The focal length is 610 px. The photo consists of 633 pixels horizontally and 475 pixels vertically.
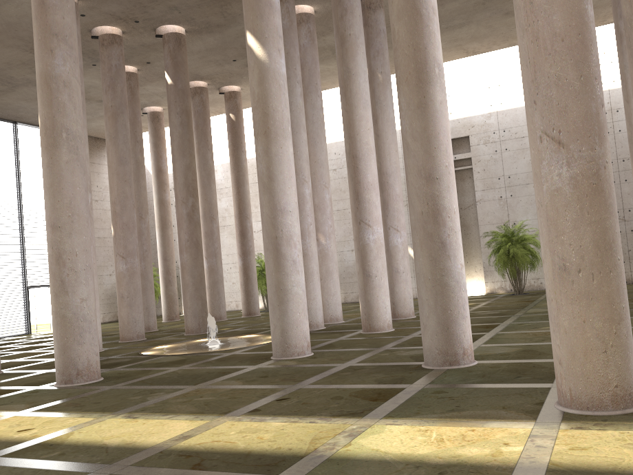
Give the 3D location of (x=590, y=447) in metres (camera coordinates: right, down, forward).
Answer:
(2.29, 1.75, 5.05)

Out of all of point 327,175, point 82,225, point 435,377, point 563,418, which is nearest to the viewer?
point 563,418

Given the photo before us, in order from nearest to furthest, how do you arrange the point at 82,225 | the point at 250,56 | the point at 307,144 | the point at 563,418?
the point at 563,418 → the point at 82,225 → the point at 250,56 → the point at 307,144

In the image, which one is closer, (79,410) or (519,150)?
(79,410)

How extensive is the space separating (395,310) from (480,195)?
437 inches

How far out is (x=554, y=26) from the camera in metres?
6.27

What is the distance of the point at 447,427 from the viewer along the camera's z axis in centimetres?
611

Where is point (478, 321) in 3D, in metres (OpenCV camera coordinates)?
(4.31, 2.22, 16.15)

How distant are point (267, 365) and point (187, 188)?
10429 mm

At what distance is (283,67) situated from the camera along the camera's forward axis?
12824mm

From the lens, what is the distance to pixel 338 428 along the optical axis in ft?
21.2

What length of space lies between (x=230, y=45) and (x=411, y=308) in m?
12.0

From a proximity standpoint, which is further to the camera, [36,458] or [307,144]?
[307,144]

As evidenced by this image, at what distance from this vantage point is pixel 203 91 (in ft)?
88.5

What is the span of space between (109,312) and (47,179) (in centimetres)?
2420

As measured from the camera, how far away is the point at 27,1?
60.2ft

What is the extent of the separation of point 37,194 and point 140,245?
35.3ft

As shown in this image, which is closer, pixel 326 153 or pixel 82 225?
pixel 82 225

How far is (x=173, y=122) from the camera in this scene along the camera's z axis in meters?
20.8

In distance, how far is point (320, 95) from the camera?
20300 mm

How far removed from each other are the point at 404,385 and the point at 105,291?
95.1 feet

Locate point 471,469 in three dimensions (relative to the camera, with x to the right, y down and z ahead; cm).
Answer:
(123, 183, 480)

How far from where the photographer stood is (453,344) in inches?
372
